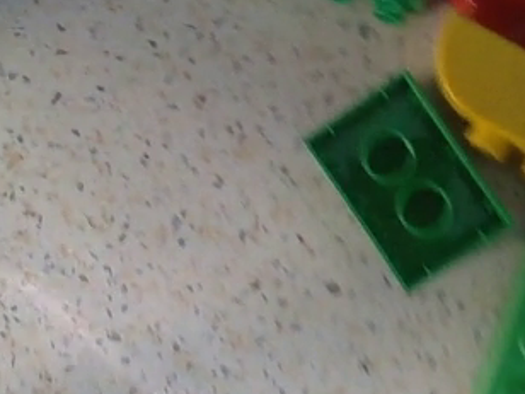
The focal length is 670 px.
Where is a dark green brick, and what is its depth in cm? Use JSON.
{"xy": [406, 179], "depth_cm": 16.9}
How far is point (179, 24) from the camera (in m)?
0.201
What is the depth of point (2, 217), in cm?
21.5
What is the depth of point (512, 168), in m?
0.181
